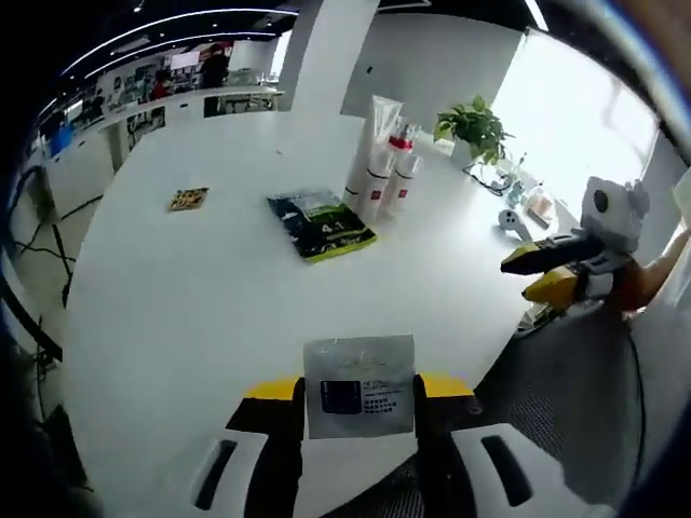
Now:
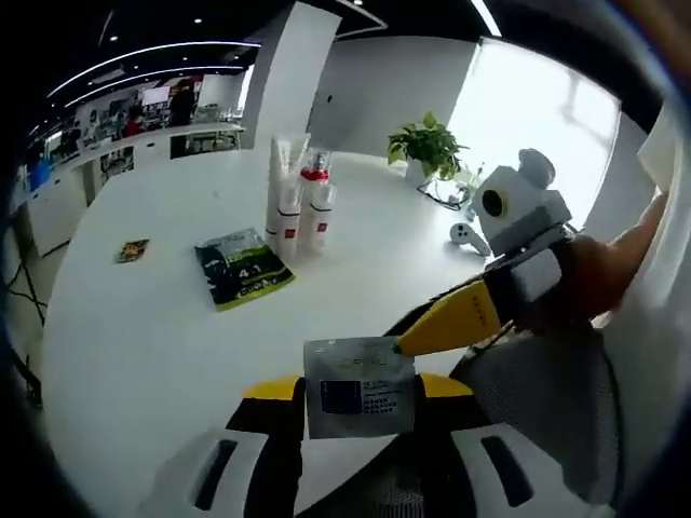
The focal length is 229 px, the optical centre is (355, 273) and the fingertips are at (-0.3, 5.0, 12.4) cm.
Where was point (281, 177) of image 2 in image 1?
[373, 141]
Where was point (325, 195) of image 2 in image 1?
[411, 164]
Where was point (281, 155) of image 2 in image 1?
[375, 120]
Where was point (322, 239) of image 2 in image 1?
[399, 204]
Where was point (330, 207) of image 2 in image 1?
[413, 176]
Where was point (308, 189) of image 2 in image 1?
[394, 156]
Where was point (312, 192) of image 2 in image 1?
[399, 159]
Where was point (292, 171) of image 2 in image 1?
[383, 136]
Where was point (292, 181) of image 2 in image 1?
[382, 146]
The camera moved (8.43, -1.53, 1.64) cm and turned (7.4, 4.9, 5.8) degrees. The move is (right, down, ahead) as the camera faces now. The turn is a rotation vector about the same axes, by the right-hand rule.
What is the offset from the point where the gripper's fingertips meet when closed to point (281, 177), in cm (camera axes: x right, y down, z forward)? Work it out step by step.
Match in image 1: (373, 141)
Lens distortion: too large to triangulate
Depth by eye ≈ 27.6 cm
Right of the camera ≈ -10.0 cm
Down from the camera ≈ -12.8 cm
From the fingertips = (right, down, depth) - fingertips = (-10.0, -12.8, 27.6) - (-0.3, 5.0, 12.4) = (-9.7, -17.8, 15.2) cm
Between the fingers? no
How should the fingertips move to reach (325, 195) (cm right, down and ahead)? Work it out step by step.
Match in image 1: (411, 164)
Lens distortion: too large to triangulate
Depth by eye ≈ 31.6 cm
Right of the camera ≈ -4.4 cm
Down from the camera ≈ -11.2 cm
From the fingertips = (right, down, depth) - fingertips = (-4.4, -11.2, 31.6) - (-0.3, 5.0, 12.4) = (-4.1, -16.2, 19.2) cm
Between the fingers? no
